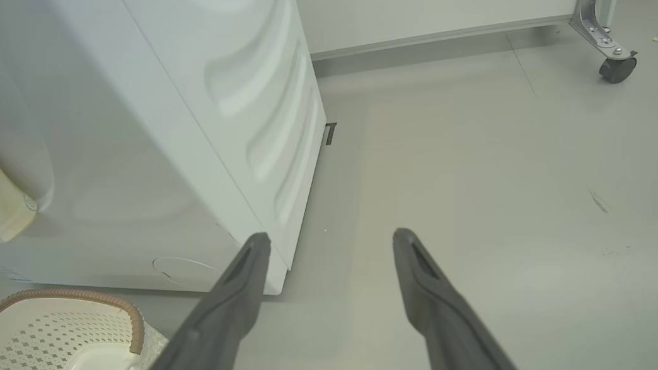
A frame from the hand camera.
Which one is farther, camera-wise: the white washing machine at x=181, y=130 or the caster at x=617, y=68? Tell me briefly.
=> That's the caster.
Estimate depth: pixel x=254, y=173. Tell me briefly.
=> Depth: 39.0cm.
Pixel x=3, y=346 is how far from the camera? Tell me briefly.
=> It's 40.6cm away.
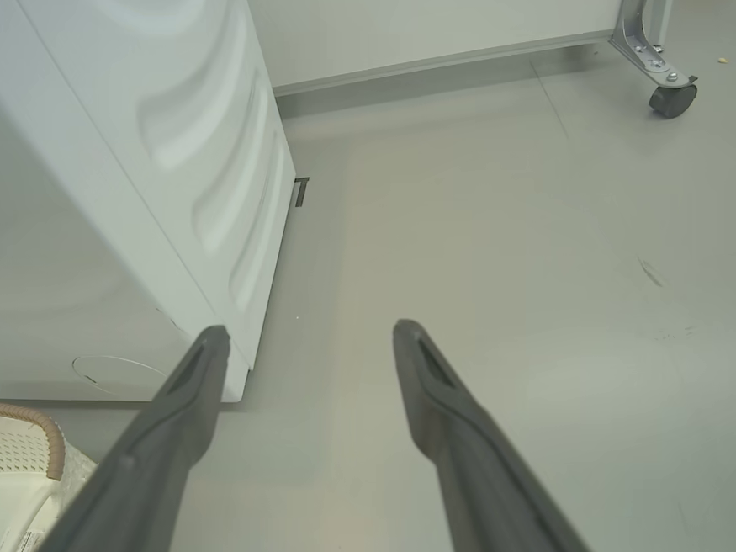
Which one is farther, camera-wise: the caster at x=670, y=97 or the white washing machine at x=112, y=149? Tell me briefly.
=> That's the caster.
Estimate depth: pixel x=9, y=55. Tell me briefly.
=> Depth: 18.6cm.
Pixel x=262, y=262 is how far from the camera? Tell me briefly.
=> It's 53.5cm away.
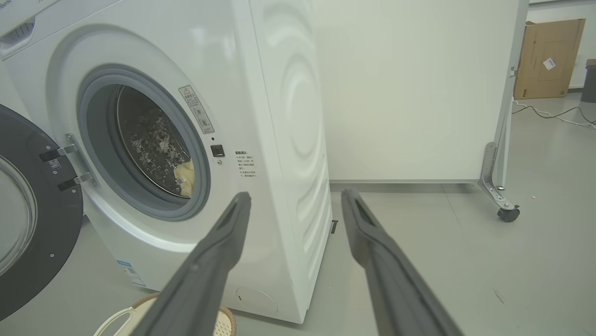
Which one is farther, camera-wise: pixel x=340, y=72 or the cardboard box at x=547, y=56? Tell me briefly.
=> That's the cardboard box at x=547, y=56.
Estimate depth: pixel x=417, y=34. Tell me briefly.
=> Depth: 78.6cm.
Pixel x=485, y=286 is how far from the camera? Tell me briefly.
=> It's 59.6cm away.
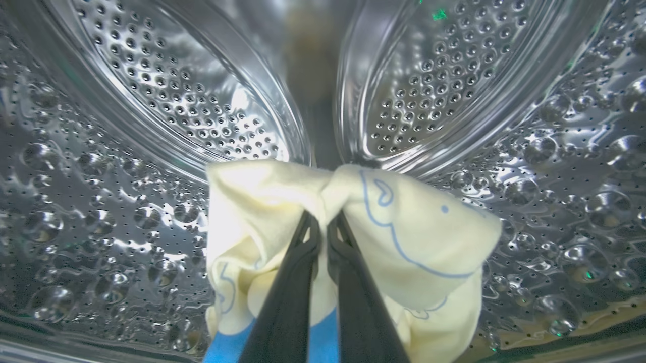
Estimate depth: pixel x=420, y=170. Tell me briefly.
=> Depth: 31.5cm.
